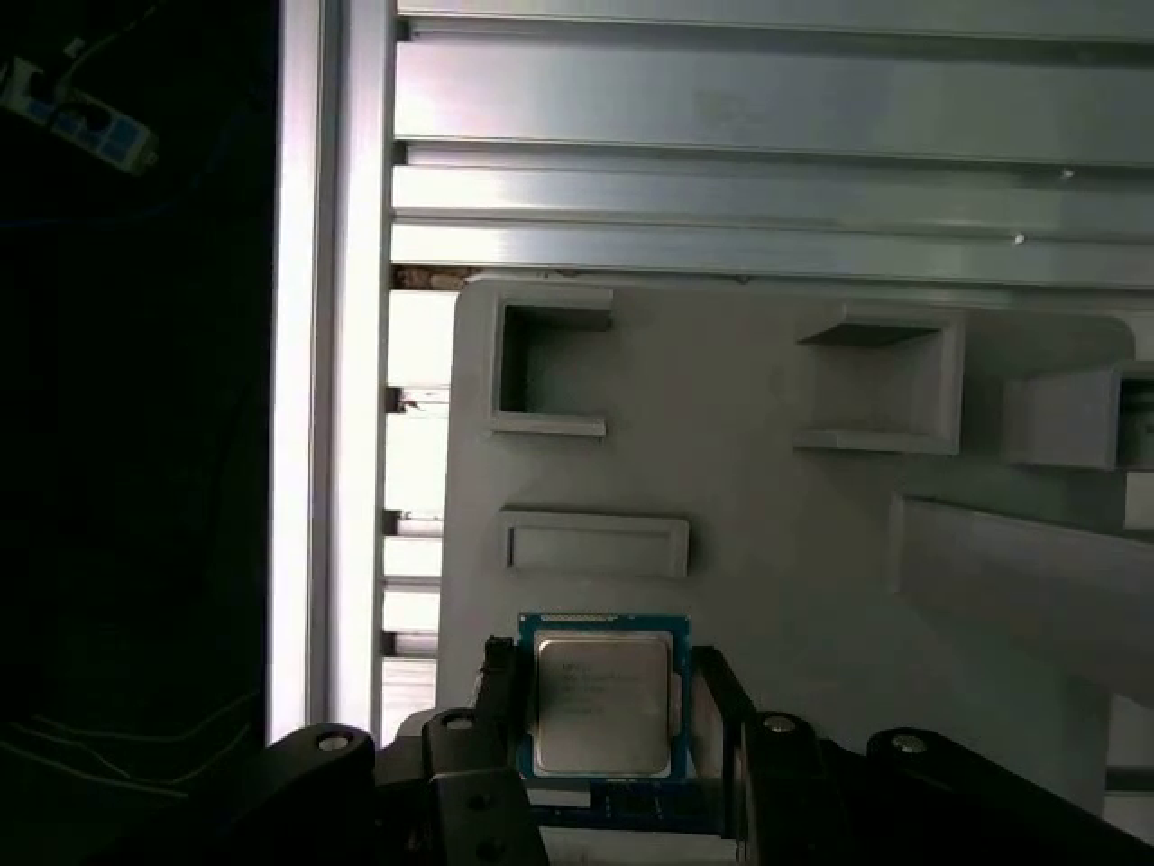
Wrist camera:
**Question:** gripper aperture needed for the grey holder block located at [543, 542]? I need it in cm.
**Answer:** roughly 1.8 cm

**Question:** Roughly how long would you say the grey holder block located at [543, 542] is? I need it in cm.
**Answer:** roughly 5.6 cm

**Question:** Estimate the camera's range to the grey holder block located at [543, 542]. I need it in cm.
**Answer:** roughly 21.7 cm

